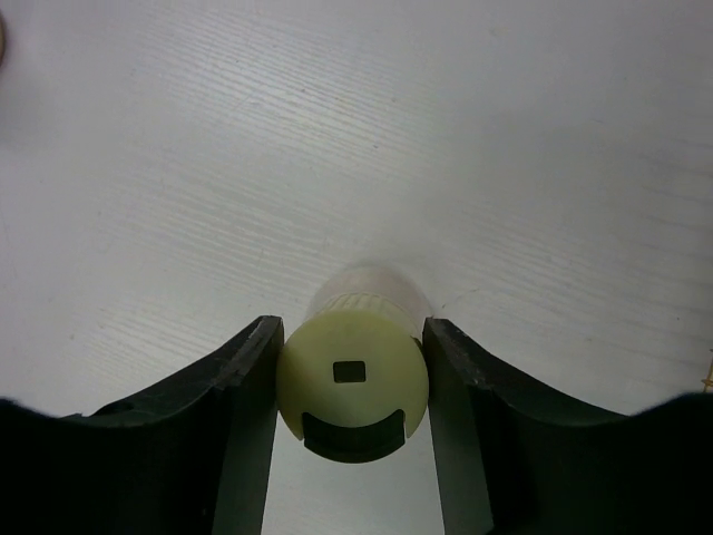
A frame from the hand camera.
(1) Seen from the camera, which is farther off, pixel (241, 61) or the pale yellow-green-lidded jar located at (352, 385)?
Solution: pixel (241, 61)
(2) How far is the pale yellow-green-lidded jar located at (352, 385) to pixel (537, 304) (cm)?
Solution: about 13.4cm
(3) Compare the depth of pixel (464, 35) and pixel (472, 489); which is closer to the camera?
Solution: pixel (472, 489)
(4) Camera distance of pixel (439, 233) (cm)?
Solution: about 22.6cm
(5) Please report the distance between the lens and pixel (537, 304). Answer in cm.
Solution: about 22.2cm
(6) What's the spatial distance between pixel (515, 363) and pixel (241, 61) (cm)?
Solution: about 21.5cm
